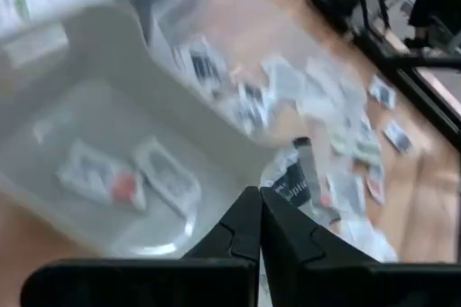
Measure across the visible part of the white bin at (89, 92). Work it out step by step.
Real span: about 13.3 cm
Edges: (26, 204), (164, 70)
Span in the image = sqrt((164 - 26)^2 + (204 - 70)^2) = 192 px
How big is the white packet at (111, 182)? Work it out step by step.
Real span: about 6.2 cm
Edges: (67, 160), (145, 200)
Span in the image = sqrt((145 - 67)^2 + (200 - 160)^2) = 88 px
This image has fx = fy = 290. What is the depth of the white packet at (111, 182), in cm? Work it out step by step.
Distance from the camera = focal length * real span / span in the image = 290 * 6.2 / 88 = 20.4 cm
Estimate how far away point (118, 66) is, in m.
0.240
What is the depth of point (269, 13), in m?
0.439
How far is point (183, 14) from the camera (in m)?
0.273
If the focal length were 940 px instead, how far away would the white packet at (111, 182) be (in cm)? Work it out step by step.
Distance from the camera = focal length * real span / span in the image = 940 * 6.2 / 88 = 66.2 cm
